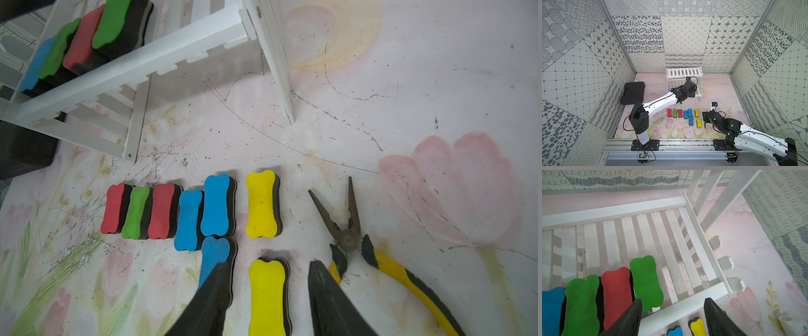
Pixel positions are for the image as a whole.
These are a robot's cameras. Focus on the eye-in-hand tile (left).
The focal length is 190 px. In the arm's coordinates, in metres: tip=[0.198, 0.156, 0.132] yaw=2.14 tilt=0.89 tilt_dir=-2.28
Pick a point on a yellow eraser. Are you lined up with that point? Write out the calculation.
Yellow eraser: at (266, 296)
Spot straight below the gripper: (304, 257)
Error right in the picture: about -0.037 m
Error up in the picture: about -0.033 m
Picture right, in the arm's axes = (cos(yaw), sin(yaw)) = (cos(2.14), sin(2.14)) = (-0.539, 0.842)
Picture up, in the arm's axes = (-sin(yaw), cos(yaw)) = (-0.842, -0.539)
Move = error right * picture right + error up * picture up = -0.037 * (-0.539, 0.842) + (-0.033) * (-0.842, -0.539) = (0.048, -0.013) m
New position = tip + move = (0.198, 0.156) + (0.048, -0.013) = (0.246, 0.143) m
Distance to move = sqrt(0.048^2 + (-0.013)^2) = 0.050 m
Lined up (within 0.02 m)? 0.050 >= 0.02, so no
